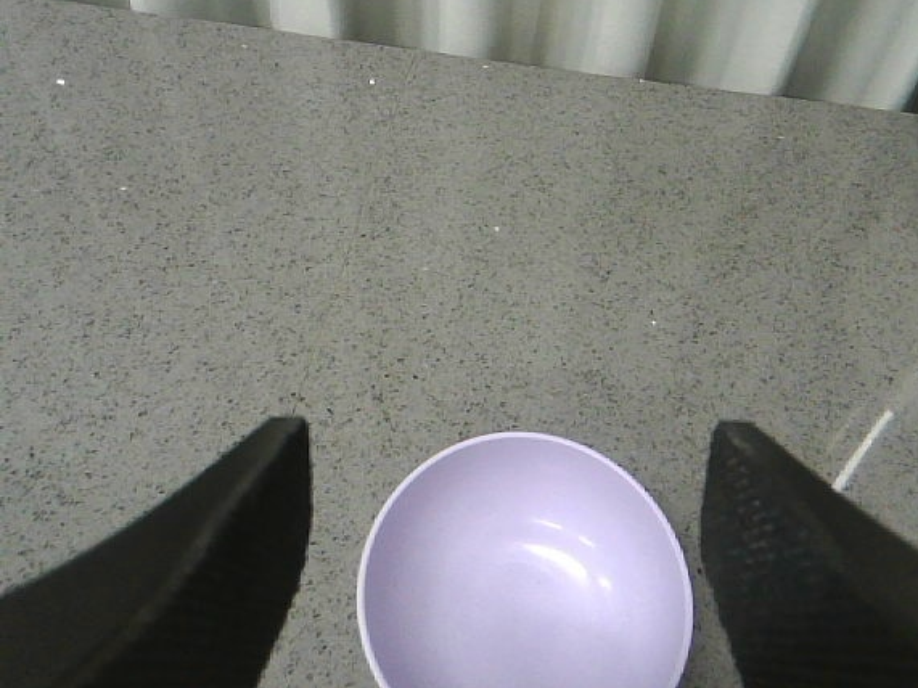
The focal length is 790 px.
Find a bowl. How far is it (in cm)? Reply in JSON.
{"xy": [523, 568], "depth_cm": 36.5}
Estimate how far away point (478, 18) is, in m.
0.642
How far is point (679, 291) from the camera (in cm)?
50.8
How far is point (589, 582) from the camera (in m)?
0.357
